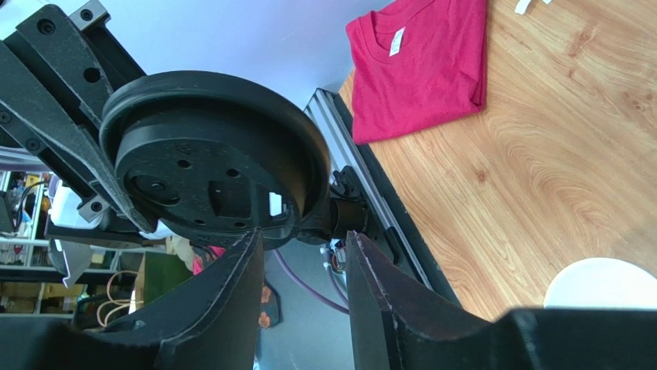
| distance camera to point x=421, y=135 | 24 in. |
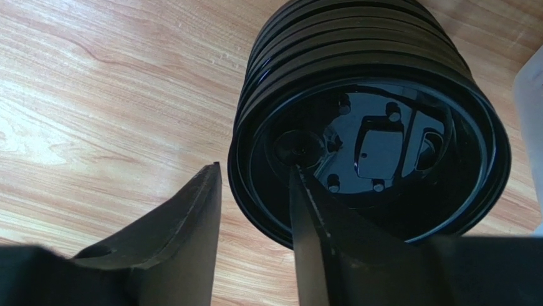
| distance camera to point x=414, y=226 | 6 in. |
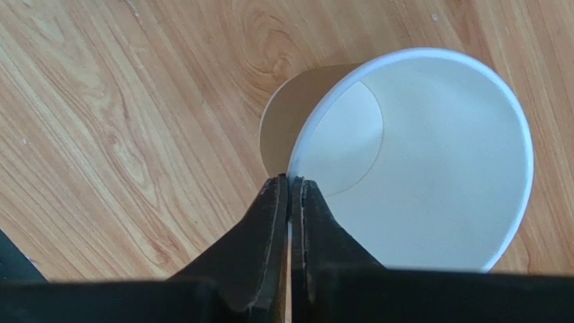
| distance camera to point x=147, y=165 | 10 in. |
